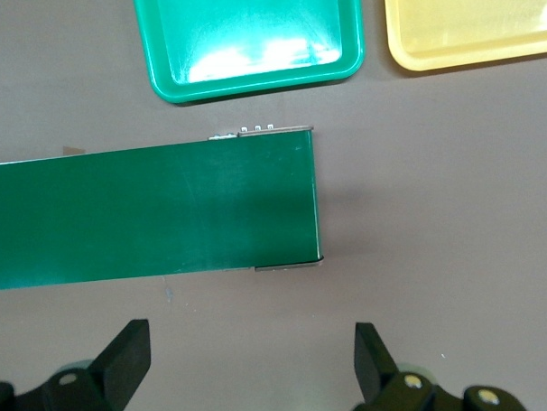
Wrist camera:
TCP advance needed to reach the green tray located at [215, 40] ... 28.5 cm
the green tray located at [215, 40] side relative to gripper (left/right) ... left
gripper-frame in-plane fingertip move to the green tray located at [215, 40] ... left: 6.3 cm, then up: 22.6 cm
